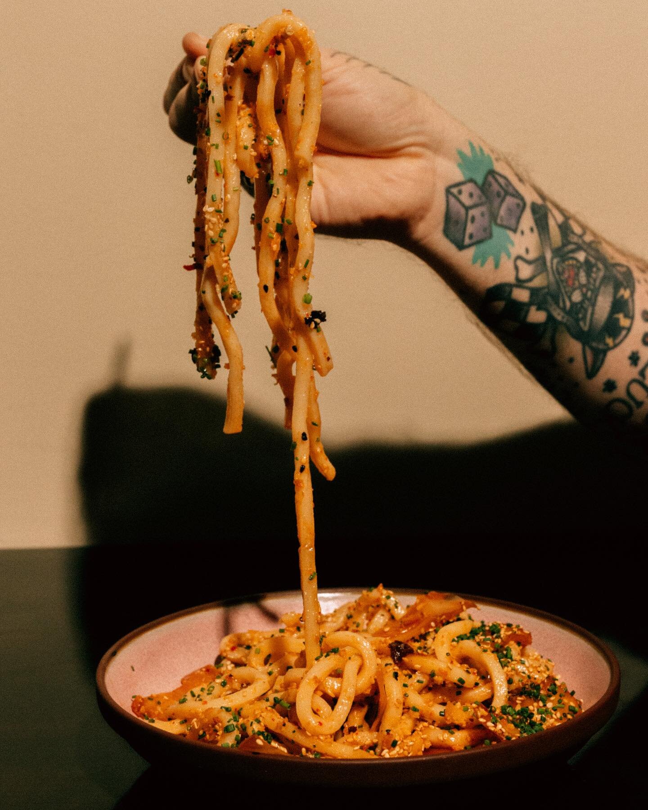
**In terms of depth, which comes first from the camera: the hanging noodle strand at (279, 172) or point (328, 213)?**
hanging noodle strand at (279, 172)

**distance from camera to point (227, 210)? Answer in mm. No need to be exact. Digits only.**
560

**Between the hanging noodle strand at (279, 172) and point (215, 254), how far is it? Answer in mm. No need to be exact. Digits only.**
47

**What's the range from the camera to point (215, 254)? Answer in mm. No need to be exact. Digits only.**
556

**Estimate the true distance between point (227, 210) and point (533, 678). Answer in mm. No need to be exact. Digits only.**
247

**Find the distance between point (533, 678) and the camera. Answer in mm. No need to be exact. Digits only.**
550

